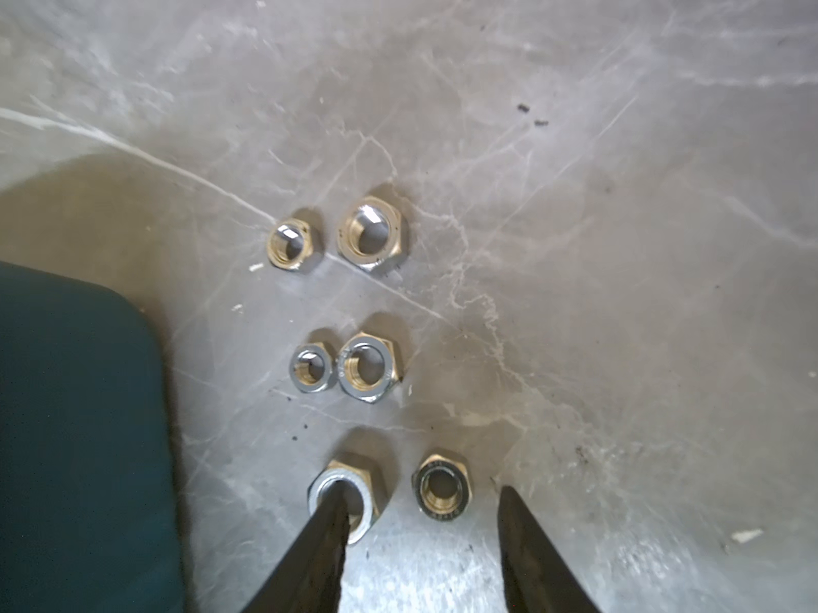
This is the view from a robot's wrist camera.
Q1. Suppose someone rolled the small nut near x=295, y=254 directly at the hex nut near x=441, y=505. Would it head toward the left or right of the photo?
A1. right

Q2. In image pixel coordinates, with x growing rightward, does the hex nut near x=441, y=505 have a smaller x value than the small nut near x=295, y=254?
A2. no

Q3. Scrolling through this picture from its lower end, which of the small nut near x=295, y=254 or the hex nut near x=441, y=505 do you come across first?
A3. the hex nut

